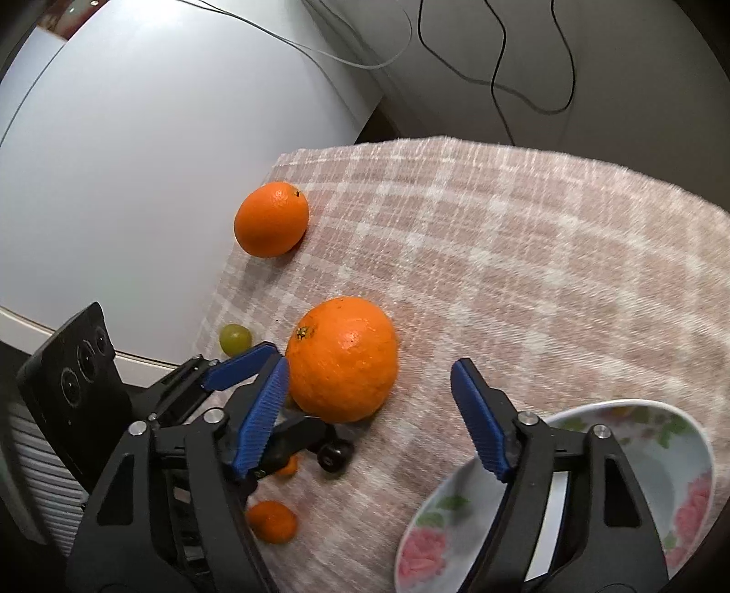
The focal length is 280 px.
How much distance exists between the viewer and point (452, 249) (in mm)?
183

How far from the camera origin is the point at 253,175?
1.159 feet

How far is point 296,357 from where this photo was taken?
0.14 meters

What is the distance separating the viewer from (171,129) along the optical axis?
0.781ft

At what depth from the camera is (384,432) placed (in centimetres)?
16.8

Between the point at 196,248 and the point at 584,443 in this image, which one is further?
the point at 196,248

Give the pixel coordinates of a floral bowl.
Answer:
(685,456)

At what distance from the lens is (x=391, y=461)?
0.516 ft

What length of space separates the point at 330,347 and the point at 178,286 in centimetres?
28.6

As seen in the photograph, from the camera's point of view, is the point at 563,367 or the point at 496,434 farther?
the point at 563,367

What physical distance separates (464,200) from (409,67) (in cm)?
37.9

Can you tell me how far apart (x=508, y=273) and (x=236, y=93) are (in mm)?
390

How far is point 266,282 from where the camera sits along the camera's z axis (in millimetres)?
278

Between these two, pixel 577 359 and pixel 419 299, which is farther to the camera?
pixel 419 299

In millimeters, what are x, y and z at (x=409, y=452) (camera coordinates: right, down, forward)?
(27, 104, 154)

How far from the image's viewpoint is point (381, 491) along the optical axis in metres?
0.15

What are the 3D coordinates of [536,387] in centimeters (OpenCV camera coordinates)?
(9.5, 5.6, 12.9)

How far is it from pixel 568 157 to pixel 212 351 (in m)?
0.41
